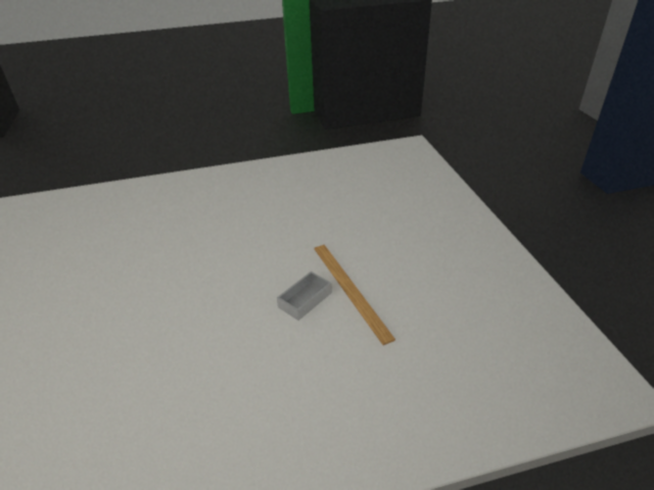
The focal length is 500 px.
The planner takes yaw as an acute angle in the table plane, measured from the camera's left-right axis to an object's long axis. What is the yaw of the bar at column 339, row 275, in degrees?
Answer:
65
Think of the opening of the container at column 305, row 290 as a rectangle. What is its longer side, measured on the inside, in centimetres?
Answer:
8.7
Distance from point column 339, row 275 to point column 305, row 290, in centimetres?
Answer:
7.9
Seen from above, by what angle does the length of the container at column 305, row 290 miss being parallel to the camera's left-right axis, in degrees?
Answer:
49
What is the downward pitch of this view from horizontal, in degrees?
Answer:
39
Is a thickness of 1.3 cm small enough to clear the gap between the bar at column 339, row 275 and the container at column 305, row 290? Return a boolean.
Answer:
true
